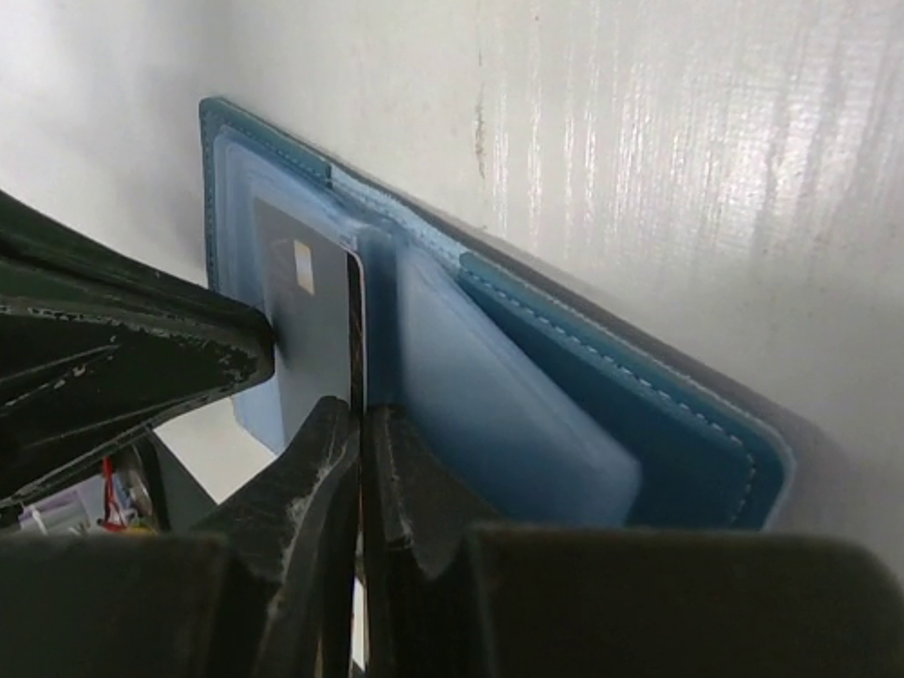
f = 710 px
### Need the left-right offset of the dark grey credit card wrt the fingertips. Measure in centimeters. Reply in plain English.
Maybe 1.1 centimeters to the left.

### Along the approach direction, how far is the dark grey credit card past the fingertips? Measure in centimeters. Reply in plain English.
2.9 centimeters in the pointing direction.

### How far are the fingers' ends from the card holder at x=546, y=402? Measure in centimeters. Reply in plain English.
About 4.6 centimeters from the card holder at x=546, y=402.

